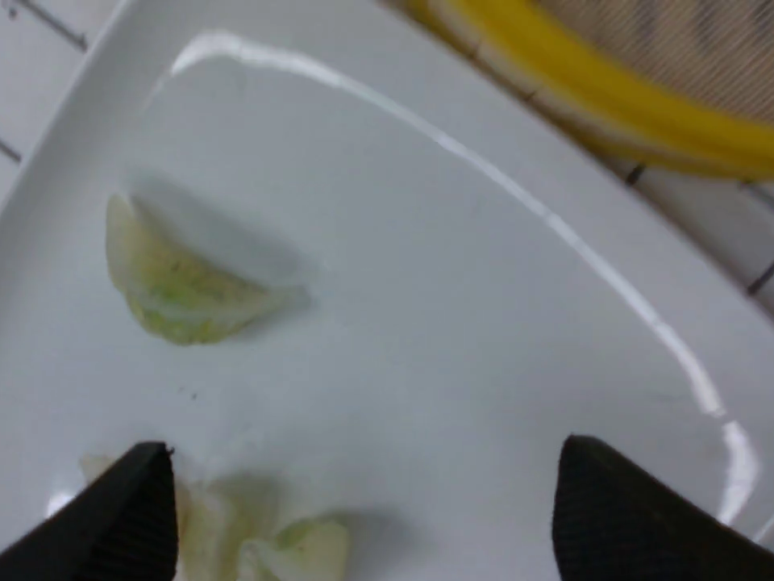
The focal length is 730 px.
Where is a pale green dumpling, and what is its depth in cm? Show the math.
Pixel: (194, 303)
Endpoints: (151, 333), (195, 255)
Size in the image = sqrt((195 - 151)^2 + (333 - 255)^2) = 90 px
True size ≈ 2.9 cm
Distance from the camera = focal length * true size / size in the image = 730 * 2.9 / 90 = 23.5 cm
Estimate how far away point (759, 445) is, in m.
0.24
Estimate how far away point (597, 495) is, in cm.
9.6
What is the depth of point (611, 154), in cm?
22.5
